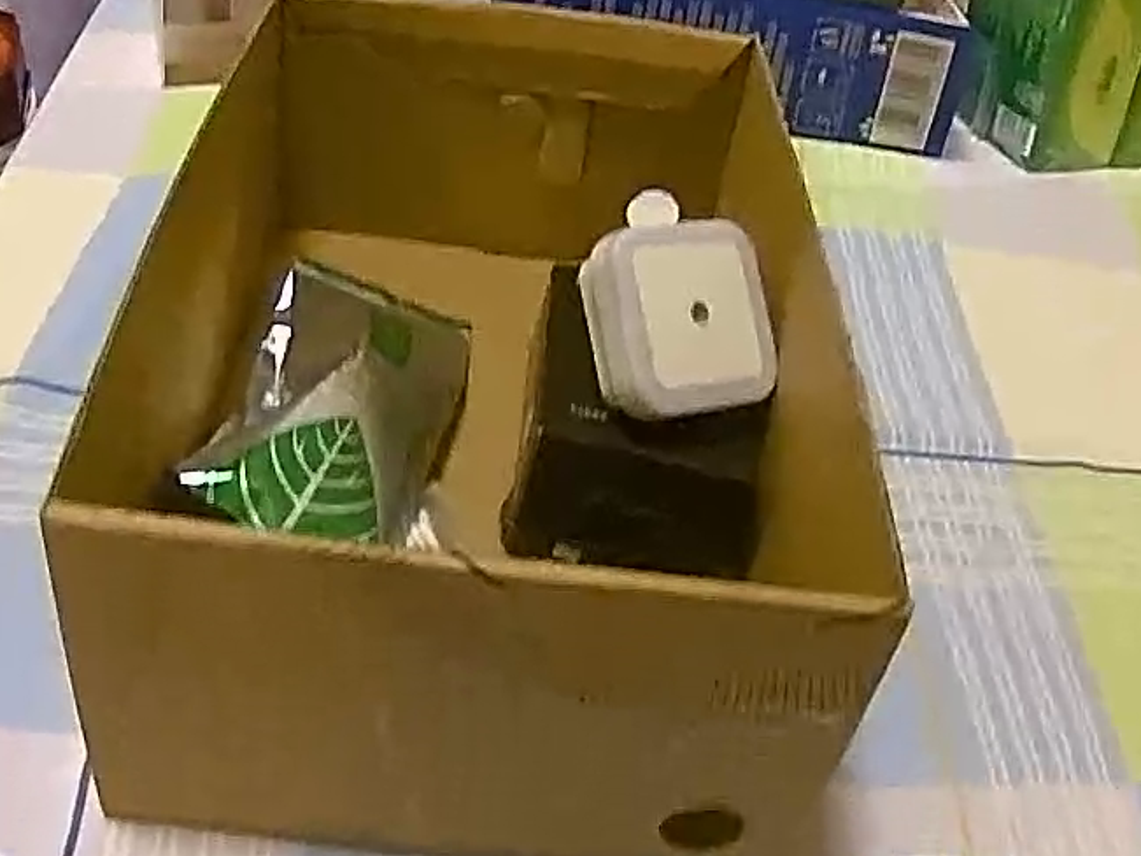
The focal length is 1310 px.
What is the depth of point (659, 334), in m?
0.418
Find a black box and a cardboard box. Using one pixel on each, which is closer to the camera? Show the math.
Black box: pixel (605, 492), depth: about 44.1 cm
Cardboard box: pixel (470, 704), depth: about 33.5 cm
Comparison: 33.5 < 44.1
Closer: cardboard box
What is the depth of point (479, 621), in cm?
31.2
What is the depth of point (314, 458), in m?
0.437
